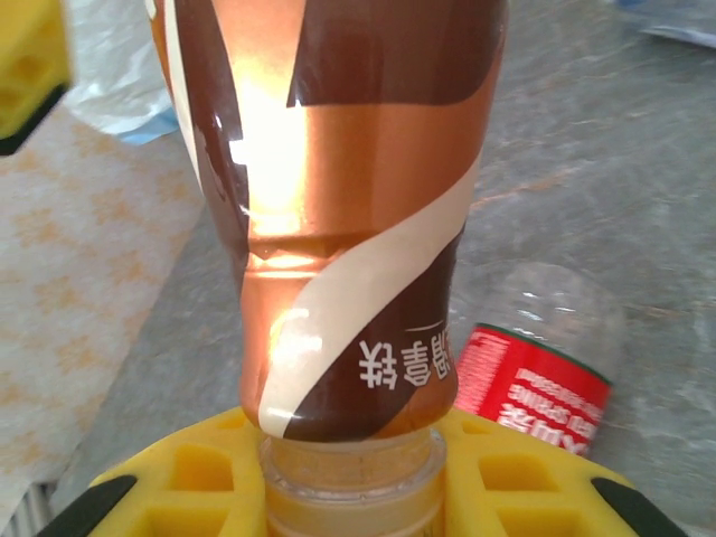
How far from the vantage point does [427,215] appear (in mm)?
62

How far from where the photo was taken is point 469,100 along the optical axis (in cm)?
6.1

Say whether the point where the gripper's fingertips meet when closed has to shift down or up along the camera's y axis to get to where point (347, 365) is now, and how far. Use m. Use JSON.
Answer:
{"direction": "up", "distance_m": 0.021}

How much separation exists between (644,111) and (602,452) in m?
0.199

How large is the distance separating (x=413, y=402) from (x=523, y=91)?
0.332 metres

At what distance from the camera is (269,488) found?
0.064 meters

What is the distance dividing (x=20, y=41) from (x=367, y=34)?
11.8cm

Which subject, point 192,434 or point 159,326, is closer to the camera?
point 192,434

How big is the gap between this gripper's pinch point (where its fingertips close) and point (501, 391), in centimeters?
10.8

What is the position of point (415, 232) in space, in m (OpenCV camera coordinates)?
(0.007, -0.005, 0.061)

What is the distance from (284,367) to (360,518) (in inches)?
0.95

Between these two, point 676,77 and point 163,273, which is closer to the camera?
point 676,77

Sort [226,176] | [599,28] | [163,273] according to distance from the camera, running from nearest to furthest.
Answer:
[226,176]
[599,28]
[163,273]

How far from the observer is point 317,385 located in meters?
0.061

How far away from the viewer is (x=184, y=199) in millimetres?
702

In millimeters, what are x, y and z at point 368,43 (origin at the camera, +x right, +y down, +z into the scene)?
(1, -27, 52)

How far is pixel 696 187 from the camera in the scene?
22.4 centimetres

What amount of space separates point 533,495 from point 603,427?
0.176 meters

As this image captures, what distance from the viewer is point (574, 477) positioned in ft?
0.206

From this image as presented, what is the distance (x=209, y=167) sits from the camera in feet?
0.203

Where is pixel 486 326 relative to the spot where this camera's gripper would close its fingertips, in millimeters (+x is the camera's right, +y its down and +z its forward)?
(58, -6, 111)

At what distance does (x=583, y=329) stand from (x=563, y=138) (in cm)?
16.0

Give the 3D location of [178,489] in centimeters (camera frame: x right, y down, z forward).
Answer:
(-2.7, 3.3, 6.3)

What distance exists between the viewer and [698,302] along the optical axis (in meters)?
0.201

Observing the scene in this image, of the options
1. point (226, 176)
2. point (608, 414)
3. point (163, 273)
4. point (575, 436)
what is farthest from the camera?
point (163, 273)

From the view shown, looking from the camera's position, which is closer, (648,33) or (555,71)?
(648,33)

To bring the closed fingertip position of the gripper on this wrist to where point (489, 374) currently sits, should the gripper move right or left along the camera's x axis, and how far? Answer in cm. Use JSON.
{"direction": "right", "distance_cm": 5.5}
